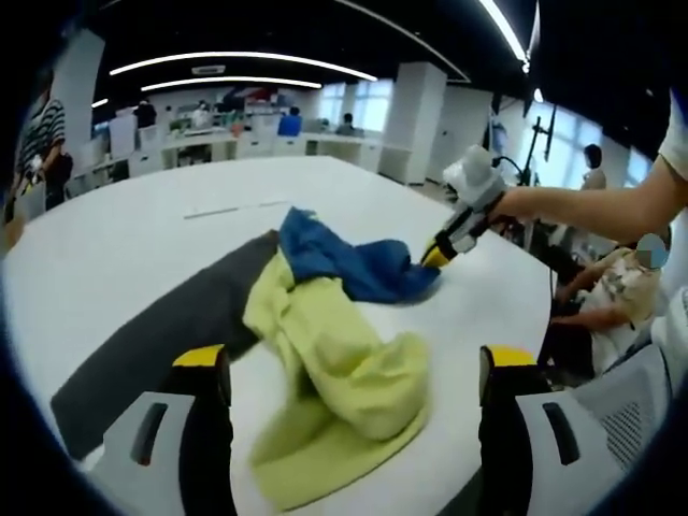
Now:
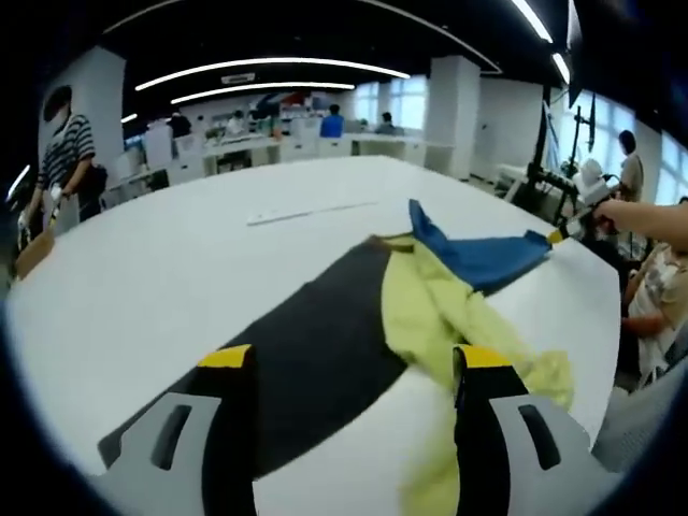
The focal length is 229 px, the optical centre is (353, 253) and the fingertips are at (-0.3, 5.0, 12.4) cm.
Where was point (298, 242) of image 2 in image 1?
[219, 234]
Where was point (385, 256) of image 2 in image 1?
[272, 248]
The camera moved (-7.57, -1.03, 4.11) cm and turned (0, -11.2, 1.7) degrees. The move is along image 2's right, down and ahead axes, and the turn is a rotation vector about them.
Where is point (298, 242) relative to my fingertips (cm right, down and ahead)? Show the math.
Same point in image 1: (219, 234)
Lens distortion: too large to triangulate
Depth by eye: about 34.3 cm
Right of the camera: about -8.5 cm
Down from the camera: about -1.7 cm
From the fingertips = (right, down, depth) - fingertips = (-8.5, -1.7, 34.3) - (-0.3, 5.0, 12.4) = (-8.2, -6.7, 21.9) cm
Would the fingertips close on that exact spot? no
